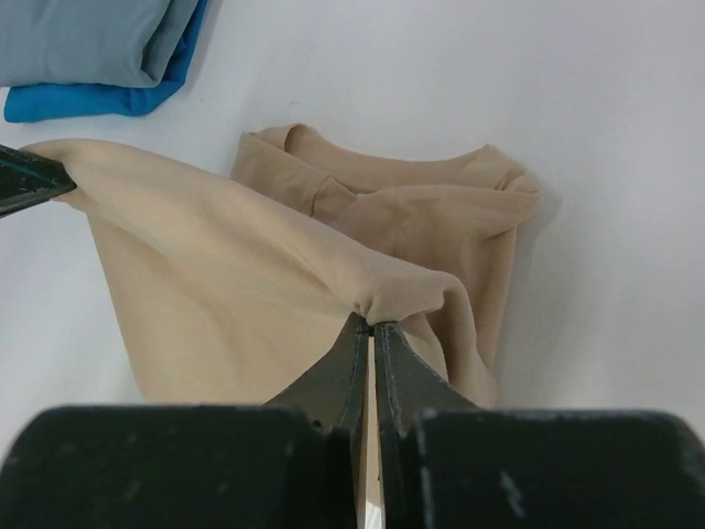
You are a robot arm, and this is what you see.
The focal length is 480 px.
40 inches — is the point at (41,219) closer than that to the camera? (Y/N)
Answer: Y
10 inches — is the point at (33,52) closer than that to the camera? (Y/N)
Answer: N
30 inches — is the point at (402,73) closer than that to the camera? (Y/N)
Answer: Y
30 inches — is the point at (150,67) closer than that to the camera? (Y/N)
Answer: Y
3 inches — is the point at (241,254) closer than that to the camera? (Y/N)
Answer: N
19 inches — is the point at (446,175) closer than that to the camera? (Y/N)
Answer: Y
